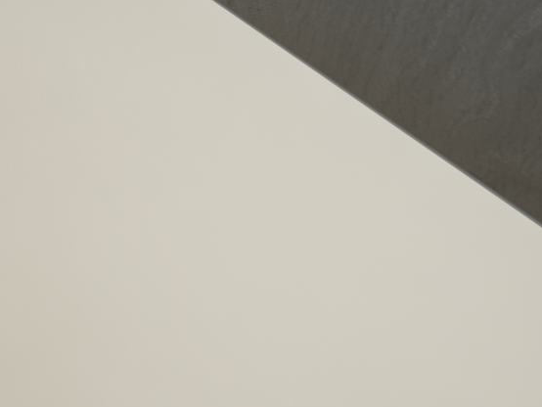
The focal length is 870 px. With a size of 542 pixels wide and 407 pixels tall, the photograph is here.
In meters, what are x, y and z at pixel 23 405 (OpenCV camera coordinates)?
(-0.10, 0.08, 0.35)

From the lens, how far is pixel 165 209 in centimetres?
23

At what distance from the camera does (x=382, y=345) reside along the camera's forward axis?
200 millimetres

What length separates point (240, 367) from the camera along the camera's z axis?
0.24 metres

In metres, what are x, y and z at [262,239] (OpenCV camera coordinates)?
(0.00, 0.01, 0.21)

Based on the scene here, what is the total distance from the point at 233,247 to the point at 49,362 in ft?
0.42

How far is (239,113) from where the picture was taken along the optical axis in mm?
200

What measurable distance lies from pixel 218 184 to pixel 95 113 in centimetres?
5

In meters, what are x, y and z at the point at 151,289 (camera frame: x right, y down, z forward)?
(-0.03, 0.02, 0.25)

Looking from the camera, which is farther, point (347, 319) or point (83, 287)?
point (83, 287)

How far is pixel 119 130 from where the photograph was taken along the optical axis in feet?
0.77

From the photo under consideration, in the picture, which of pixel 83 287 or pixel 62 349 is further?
pixel 62 349

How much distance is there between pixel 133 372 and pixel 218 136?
0.34 ft

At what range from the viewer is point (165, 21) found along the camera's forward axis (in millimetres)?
204

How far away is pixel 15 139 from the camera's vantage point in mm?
271

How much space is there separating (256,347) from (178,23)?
87 mm

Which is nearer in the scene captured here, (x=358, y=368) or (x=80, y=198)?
(x=358, y=368)

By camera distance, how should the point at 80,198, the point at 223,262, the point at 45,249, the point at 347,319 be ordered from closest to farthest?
the point at 347,319
the point at 223,262
the point at 80,198
the point at 45,249

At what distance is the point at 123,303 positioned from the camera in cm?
27

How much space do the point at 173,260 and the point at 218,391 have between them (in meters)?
0.04

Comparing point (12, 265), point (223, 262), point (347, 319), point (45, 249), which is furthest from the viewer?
point (12, 265)

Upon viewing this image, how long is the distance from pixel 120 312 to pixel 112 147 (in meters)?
0.06

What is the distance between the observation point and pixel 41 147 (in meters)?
0.26
